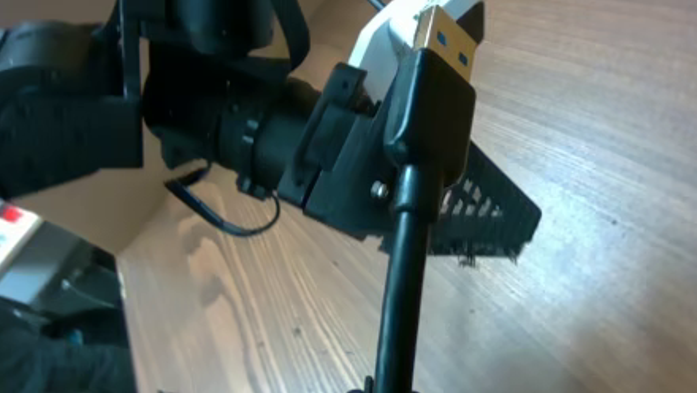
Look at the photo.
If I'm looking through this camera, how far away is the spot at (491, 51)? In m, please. I'd estimate 0.547 meters.
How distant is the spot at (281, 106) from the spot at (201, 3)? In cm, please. Around 5.4 centimeters, point to point.
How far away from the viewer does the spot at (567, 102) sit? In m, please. I'd say 0.446 meters.
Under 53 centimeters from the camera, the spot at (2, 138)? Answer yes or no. Yes
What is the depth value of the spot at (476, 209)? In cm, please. 21.5 centimeters or so.
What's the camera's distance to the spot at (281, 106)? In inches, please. It's roughly 9.8 inches from the lens.
